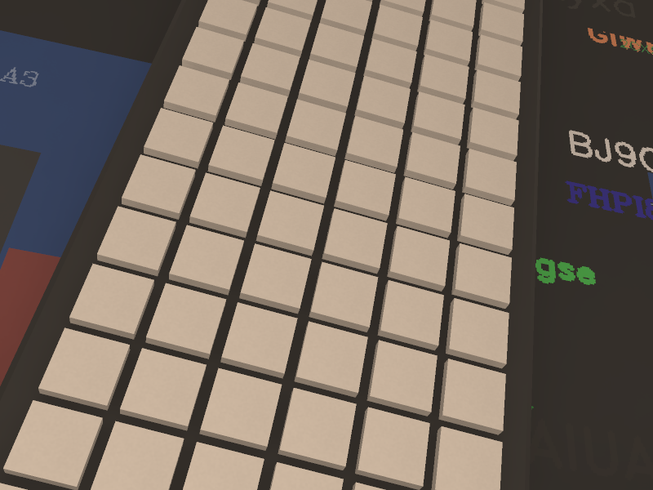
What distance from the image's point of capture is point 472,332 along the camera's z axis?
0.207 m

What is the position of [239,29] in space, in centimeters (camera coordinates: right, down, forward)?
(-2.9, -7.1, 25.3)

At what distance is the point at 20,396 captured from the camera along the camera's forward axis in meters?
0.176

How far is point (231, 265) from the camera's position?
0.203 meters

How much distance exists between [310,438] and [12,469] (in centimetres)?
6.6

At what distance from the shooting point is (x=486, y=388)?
199mm

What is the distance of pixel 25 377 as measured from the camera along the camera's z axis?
0.179 meters

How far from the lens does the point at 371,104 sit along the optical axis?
0.247 m

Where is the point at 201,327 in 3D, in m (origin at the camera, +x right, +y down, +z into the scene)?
(-0.031, 0.021, 0.192)

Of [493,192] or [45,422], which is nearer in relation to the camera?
[45,422]

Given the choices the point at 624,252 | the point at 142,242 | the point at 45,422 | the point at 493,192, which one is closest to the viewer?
the point at 45,422

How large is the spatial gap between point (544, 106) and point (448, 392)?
0.457ft

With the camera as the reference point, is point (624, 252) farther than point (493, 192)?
Yes

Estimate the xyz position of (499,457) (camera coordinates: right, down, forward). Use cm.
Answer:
(4.3, 5.2, 18.9)

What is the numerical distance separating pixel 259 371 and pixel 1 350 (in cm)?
6.7

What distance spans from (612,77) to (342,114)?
0.130 metres

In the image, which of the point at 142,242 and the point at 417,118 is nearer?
the point at 142,242

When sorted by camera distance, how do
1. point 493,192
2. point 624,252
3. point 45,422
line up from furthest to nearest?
point 624,252, point 493,192, point 45,422

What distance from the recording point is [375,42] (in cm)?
26.4

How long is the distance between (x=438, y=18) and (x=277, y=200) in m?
0.108

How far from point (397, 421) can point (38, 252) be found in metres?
0.108

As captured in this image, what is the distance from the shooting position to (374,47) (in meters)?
0.262

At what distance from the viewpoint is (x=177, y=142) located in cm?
22.2
